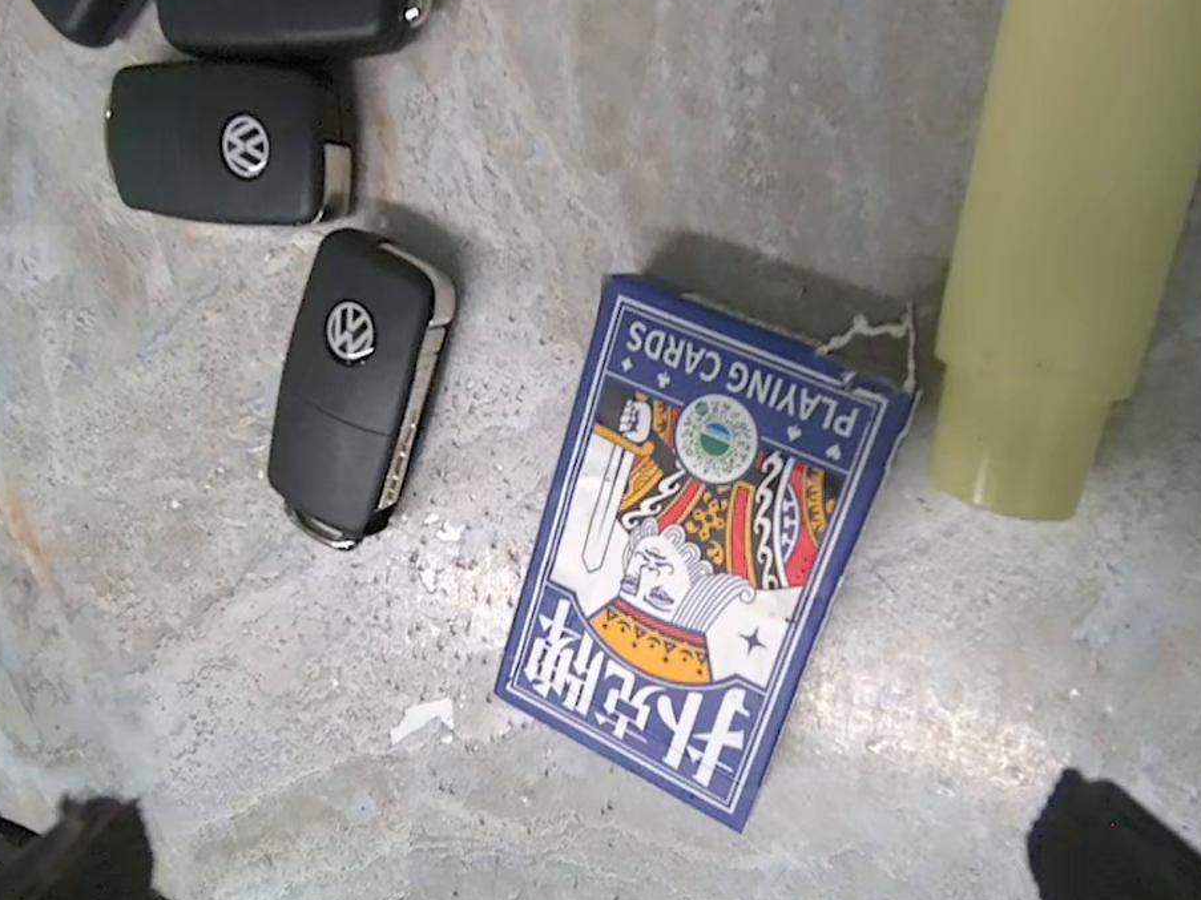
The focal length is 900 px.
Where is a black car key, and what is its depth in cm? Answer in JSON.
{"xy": [379, 299], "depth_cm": 20.0}
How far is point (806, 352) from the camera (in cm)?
16.4
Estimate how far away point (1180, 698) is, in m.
0.16
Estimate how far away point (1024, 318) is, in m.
0.15
